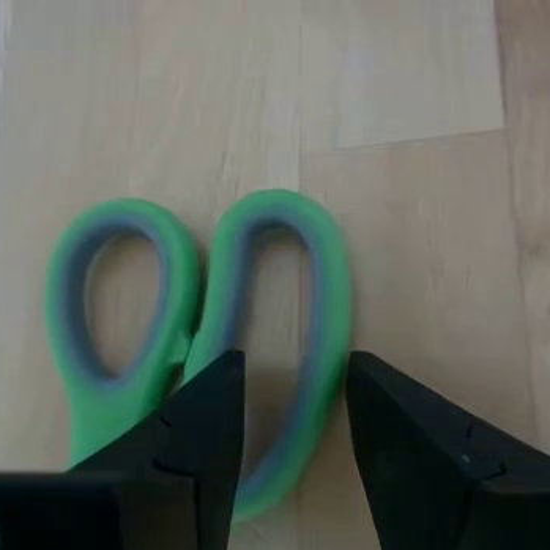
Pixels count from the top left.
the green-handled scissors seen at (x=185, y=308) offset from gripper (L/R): 1.0 in to the left.
